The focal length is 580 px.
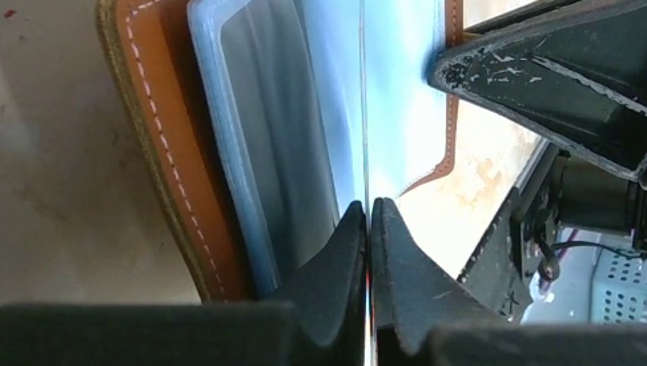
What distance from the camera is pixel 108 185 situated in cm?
12.7

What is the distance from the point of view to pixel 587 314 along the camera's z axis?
0.77 meters

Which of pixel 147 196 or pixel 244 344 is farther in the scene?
pixel 147 196

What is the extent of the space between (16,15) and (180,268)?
0.07 m

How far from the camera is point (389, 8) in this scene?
0.16 m

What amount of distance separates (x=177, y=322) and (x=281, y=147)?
81 mm

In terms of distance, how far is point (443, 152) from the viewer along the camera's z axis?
22.5 cm

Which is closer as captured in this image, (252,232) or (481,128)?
(252,232)

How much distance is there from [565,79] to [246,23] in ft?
0.43

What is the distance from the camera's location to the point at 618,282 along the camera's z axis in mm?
746

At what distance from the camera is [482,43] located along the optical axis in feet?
0.62

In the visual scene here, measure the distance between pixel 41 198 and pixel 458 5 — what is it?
0.15 m

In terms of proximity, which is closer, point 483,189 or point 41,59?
point 41,59

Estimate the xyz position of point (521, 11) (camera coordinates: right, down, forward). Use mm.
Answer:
(70, -61, 194)

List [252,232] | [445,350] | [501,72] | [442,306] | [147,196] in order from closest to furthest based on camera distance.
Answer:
[445,350] → [442,306] → [252,232] → [147,196] → [501,72]

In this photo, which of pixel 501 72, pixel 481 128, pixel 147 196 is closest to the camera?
pixel 147 196

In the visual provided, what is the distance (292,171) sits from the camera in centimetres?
12.1

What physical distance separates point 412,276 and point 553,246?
400mm

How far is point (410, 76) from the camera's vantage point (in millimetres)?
185

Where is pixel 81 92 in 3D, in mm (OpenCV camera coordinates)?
(-48, -18, 118)

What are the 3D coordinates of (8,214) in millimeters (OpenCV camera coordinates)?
(-57, 6, 111)

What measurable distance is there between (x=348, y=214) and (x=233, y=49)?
0.166 feet

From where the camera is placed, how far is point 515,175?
1.296ft
